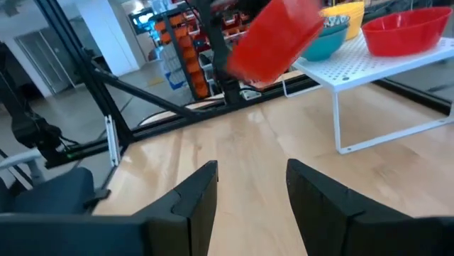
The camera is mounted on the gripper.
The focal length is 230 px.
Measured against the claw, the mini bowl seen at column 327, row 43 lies right.
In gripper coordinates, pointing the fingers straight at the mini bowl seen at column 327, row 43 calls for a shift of 0.17 m right and 0.06 m up.
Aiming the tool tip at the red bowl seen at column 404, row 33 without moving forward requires 0.25 m right and 0.07 m up.
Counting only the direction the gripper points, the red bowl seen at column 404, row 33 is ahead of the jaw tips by 0.28 m.
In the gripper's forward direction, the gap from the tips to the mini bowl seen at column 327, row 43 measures 0.35 m.
